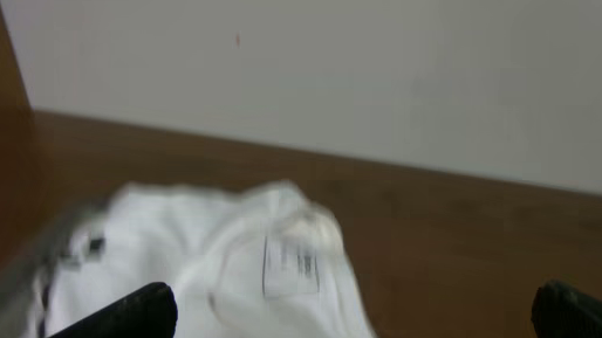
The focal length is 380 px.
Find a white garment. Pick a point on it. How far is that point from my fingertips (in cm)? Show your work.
Where the fingertips would meet: at (352, 301), depth ≈ 9.5 cm
White garment: at (232, 247), depth ≈ 28.9 cm
Ahead = object depth − fingertip depth = 28.9 − 9.5 = 19.4 cm
Right of the fingertips ≈ -9.3 cm
Down from the fingertips ≈ 2.8 cm
Total distance = √(ahead² + right² + down²) = √(19.4² + (-9.3)² + 2.8²) = 21.7 cm
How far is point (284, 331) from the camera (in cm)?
24.8
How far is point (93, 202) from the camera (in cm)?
45.8
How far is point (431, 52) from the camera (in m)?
0.571
